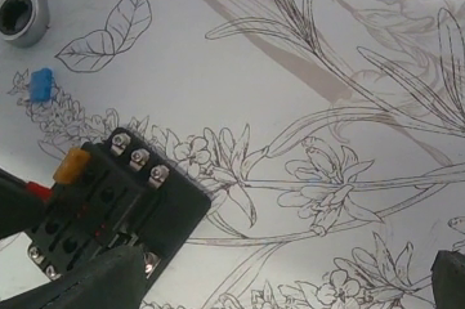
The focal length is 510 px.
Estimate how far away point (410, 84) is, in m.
0.231
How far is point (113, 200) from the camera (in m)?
0.241
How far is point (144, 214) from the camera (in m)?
0.249
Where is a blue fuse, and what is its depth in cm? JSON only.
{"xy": [43, 77], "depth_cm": 29.1}
